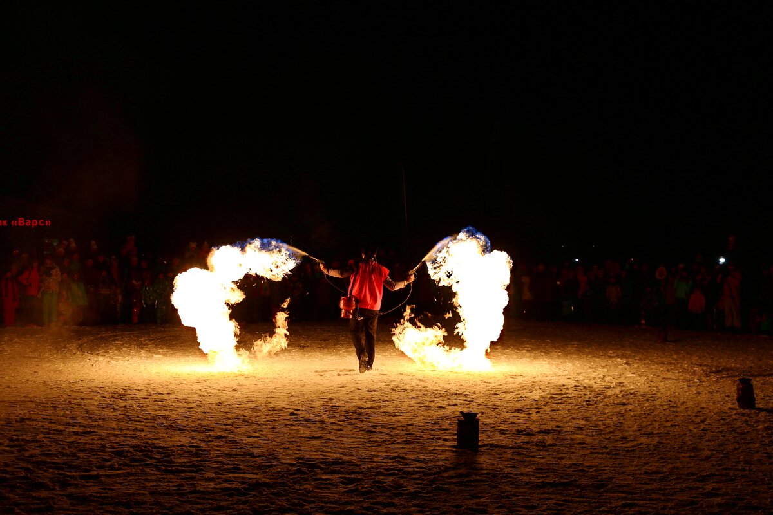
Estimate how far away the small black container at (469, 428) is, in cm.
628.9
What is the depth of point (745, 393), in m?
8.352
